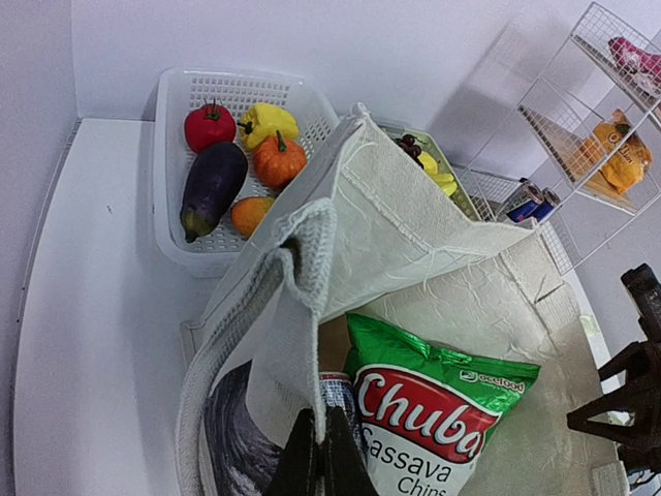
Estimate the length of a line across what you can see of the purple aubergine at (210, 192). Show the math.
Actual size ≈ 6.3 cm
Opposite edges: (187, 181), (232, 203)
Size in pixels = √((232 - 187)² + (203 - 181)²) = 50 px
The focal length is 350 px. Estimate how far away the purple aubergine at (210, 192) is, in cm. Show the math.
Distance from the camera = focal length · actual size / size in pixels = 350 · 6.3 / 50 = 44.1 cm
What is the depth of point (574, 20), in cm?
48.8
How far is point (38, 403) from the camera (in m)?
0.255
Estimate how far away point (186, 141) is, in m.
0.482
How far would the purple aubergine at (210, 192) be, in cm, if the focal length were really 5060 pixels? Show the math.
Distance from the camera = focal length · actual size / size in pixels = 5060 · 6.3 / 50 = 637.6 cm
